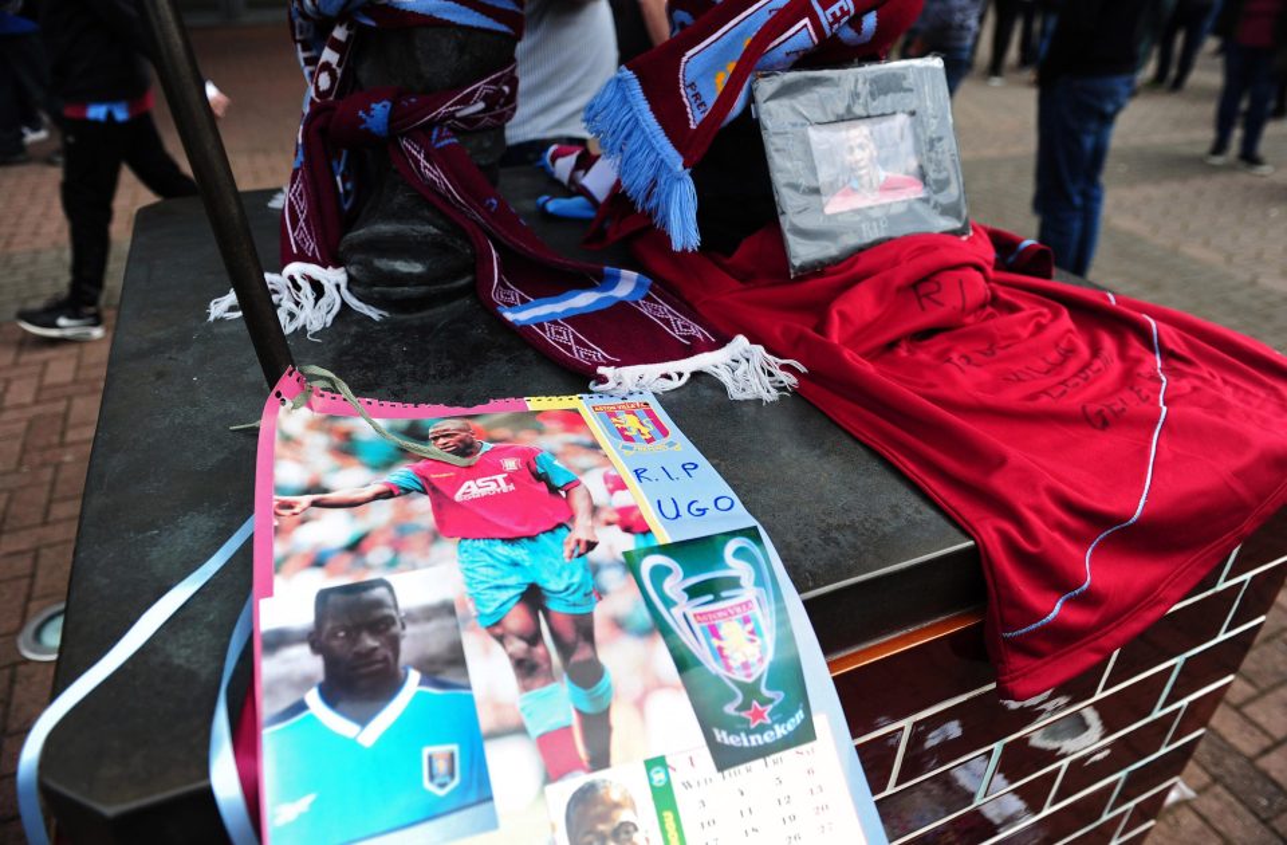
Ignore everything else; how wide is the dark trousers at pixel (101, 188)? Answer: About 0.42m, judging by the image.
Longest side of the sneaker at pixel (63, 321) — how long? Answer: 0.30m end to end.
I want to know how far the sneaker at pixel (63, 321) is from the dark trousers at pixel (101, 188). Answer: That's roughly 0.54m.
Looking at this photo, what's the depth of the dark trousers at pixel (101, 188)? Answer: Roughly 3.50m from the viewpoint.
